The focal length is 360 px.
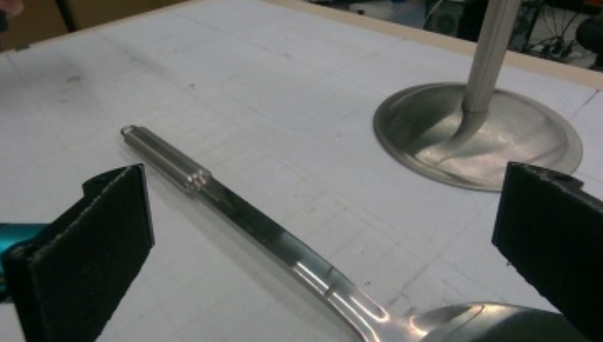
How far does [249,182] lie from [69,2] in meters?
1.77

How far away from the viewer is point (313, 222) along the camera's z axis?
22.3 centimetres

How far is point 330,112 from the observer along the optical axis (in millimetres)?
322

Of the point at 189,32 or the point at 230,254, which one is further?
the point at 189,32

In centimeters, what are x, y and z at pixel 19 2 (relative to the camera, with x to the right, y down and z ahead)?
(-28.2, -16.8, 34.0)

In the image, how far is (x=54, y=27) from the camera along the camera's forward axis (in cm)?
158.9

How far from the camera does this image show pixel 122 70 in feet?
1.39

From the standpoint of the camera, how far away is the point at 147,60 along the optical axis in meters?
0.44

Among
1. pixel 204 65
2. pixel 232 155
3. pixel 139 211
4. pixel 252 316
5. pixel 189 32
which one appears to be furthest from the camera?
pixel 189 32

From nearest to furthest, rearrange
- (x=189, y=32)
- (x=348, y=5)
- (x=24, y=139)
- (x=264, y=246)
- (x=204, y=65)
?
(x=264, y=246) < (x=24, y=139) < (x=204, y=65) < (x=189, y=32) < (x=348, y=5)

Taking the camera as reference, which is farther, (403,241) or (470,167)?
(470,167)

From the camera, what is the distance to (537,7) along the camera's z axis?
1.49m

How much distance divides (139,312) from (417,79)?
0.31 meters

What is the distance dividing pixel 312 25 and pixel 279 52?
98 mm

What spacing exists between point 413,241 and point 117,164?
22.5 cm

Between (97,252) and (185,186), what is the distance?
0.566 feet

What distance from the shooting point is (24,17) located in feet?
4.91

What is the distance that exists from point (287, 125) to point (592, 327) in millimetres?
257

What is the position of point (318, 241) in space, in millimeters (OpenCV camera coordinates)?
(10, 40, 212)

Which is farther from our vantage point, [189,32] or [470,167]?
[189,32]

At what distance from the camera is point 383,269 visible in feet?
0.64

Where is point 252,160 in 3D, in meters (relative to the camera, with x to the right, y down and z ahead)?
(-0.038, -0.008, 0.274)

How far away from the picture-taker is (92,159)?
0.29 m
